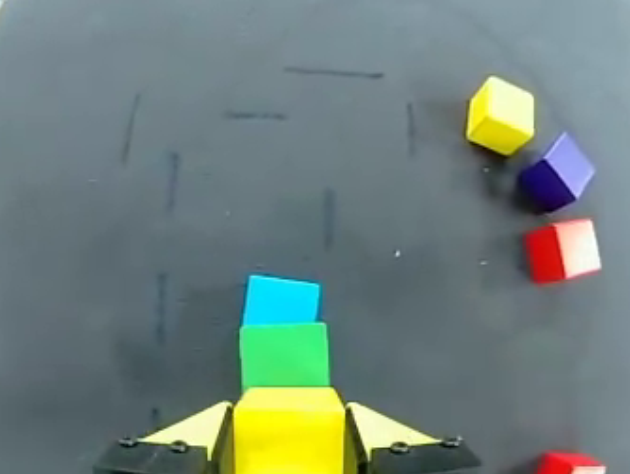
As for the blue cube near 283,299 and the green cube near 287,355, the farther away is the blue cube.
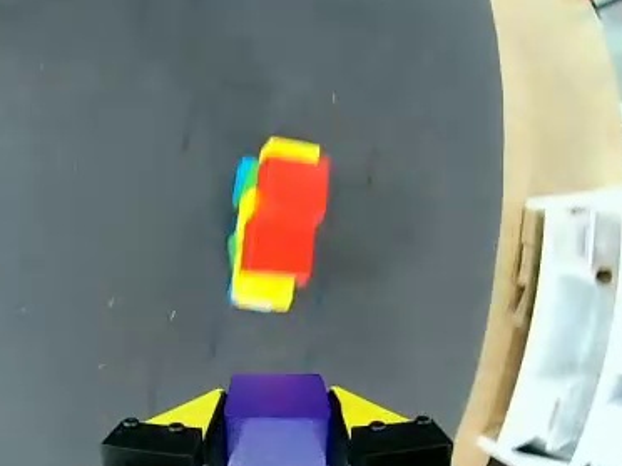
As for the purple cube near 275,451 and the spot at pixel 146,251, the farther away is the spot at pixel 146,251.
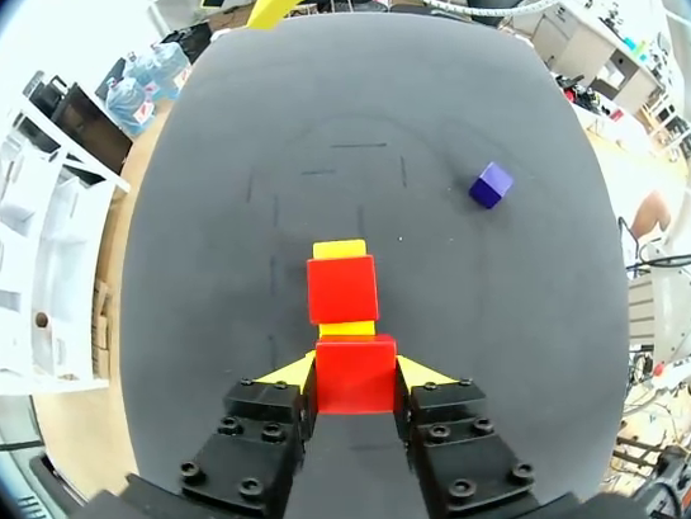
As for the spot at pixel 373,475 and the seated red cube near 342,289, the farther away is the spot at pixel 373,475.
